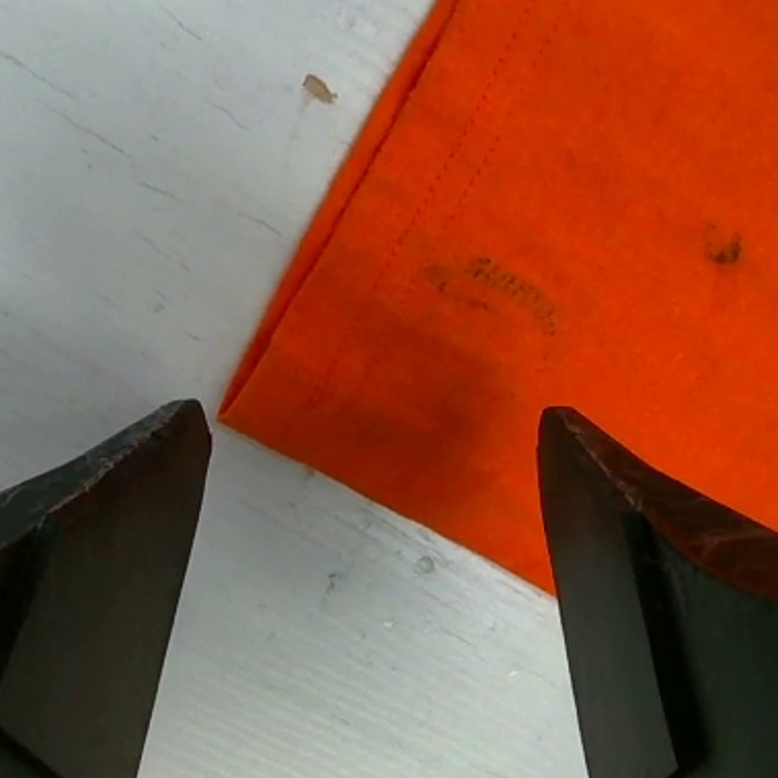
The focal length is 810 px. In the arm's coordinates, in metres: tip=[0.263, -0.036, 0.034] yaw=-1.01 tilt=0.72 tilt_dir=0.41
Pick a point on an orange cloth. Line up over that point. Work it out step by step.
Orange cloth: at (707, 175)
Where the gripper would land: (359, 393)
Error right in the picture ~ 0.072 m
Error up in the picture ~ 0.046 m
Picture right, in the arm's axes = (cos(yaw), sin(yaw)) = (cos(-1.01), sin(-1.01)) = (0.532, -0.847)
Picture up, in the arm's axes = (-sin(yaw), cos(yaw)) = (0.847, 0.532)
Move = error right * picture right + error up * picture up = 0.072 * (0.532, -0.847) + 0.046 * (0.847, 0.532) = (0.077, -0.037) m
Goal = tip + move = (0.263, -0.036) + (0.077, -0.037) = (0.340, -0.073) m
Length of the move = sqrt(0.077**2 + (-0.037)**2) = 0.085 m
Already lined up (within 0.02 m)? 0.085 >= 0.02, so no
